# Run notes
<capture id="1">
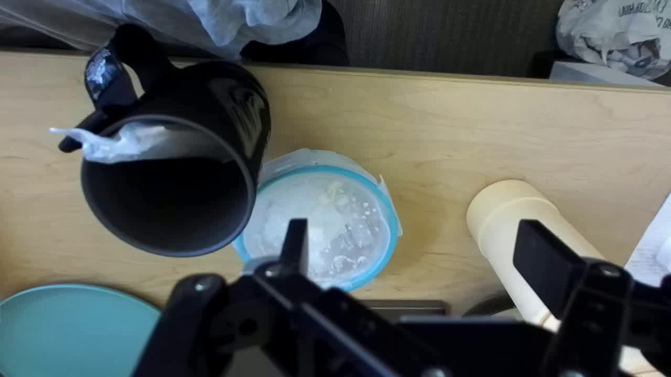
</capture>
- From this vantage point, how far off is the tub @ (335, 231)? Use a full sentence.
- Looking through the camera, the tub @ (335, 231) is about 39 cm away.
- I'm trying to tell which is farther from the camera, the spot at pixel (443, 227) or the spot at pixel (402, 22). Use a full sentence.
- Of the spot at pixel (443, 227) and the spot at pixel (402, 22), the one sitting further away is the spot at pixel (402, 22).
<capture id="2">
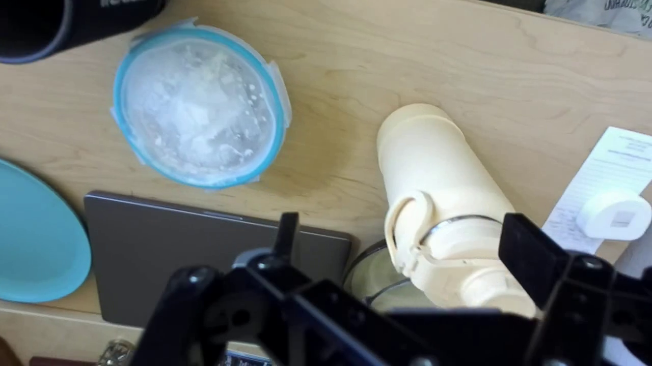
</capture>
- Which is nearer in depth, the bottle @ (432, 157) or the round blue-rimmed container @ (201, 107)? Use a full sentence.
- When the bottle @ (432, 157) and the round blue-rimmed container @ (201, 107) are compared by distance to the camera, the closer is the bottle.
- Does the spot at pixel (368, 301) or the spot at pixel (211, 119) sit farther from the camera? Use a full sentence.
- Of the pair the spot at pixel (368, 301) and the spot at pixel (211, 119), the one farther out is the spot at pixel (368, 301).
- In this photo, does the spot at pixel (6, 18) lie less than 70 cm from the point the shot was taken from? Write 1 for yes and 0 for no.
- 1
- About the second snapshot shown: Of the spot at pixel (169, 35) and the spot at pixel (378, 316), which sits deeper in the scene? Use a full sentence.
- Of the two, the spot at pixel (169, 35) and the spot at pixel (378, 316), the farther is the spot at pixel (169, 35).
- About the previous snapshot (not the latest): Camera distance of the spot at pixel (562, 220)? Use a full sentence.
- The estimated depth of the spot at pixel (562, 220) from the camera is 39 cm.
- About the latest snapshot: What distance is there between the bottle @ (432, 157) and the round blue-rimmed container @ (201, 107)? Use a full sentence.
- The straight-line distance between the bottle @ (432, 157) and the round blue-rimmed container @ (201, 107) is 22 cm.
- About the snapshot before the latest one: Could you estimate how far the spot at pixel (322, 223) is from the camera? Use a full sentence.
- The distance between the lens and the spot at pixel (322, 223) is 39 cm.
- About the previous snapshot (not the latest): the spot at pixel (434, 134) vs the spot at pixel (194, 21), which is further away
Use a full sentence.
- When the spot at pixel (434, 134) and the spot at pixel (194, 21) are compared by camera distance, the farther is the spot at pixel (434, 134).
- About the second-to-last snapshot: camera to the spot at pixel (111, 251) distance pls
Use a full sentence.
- The spot at pixel (111, 251) sits 47 cm from the camera.
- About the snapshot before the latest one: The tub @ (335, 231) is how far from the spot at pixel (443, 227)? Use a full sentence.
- The direct distance between the spot at pixel (443, 227) and the tub @ (335, 231) works out to 17 cm.
